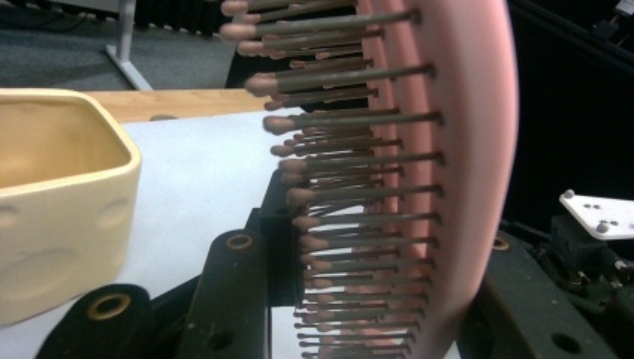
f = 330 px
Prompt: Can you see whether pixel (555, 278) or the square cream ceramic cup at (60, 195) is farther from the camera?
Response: pixel (555, 278)

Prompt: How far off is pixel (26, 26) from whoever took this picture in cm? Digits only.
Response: 147.5

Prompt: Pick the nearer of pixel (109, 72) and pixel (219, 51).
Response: pixel (109, 72)

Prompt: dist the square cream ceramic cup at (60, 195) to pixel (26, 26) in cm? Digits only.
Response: 192.6

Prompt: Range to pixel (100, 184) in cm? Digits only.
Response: 16.4

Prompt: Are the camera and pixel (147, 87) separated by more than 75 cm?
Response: yes

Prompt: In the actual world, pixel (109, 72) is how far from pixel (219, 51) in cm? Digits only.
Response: 88.3

